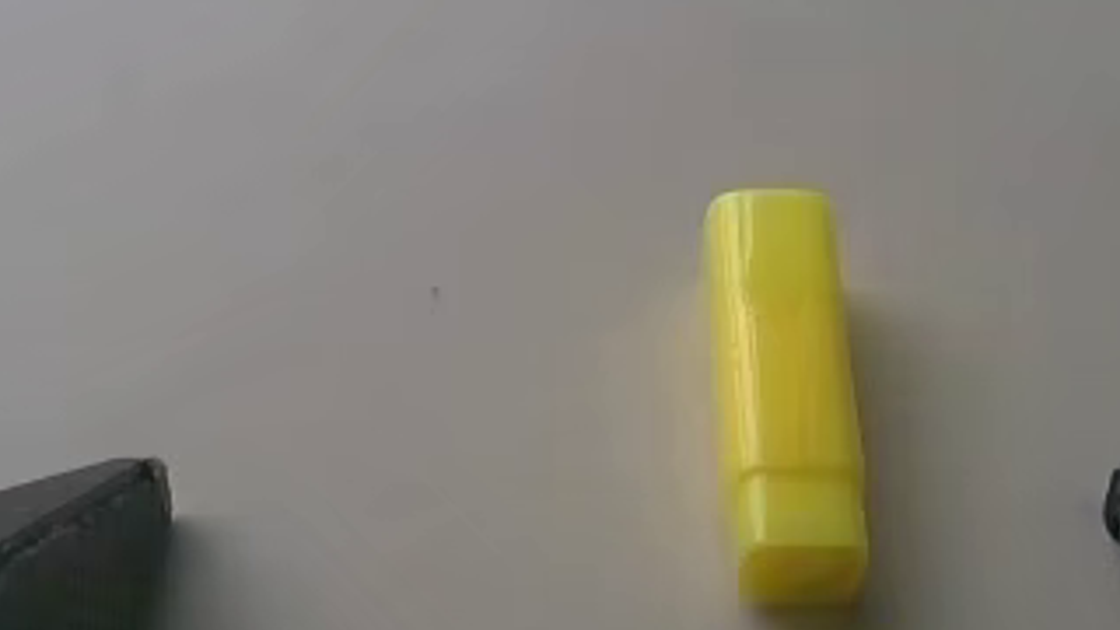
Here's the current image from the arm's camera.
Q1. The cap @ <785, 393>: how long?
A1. Somewhere around 3.1 cm.

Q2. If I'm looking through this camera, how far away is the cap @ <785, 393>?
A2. Looks like 9.5 cm.

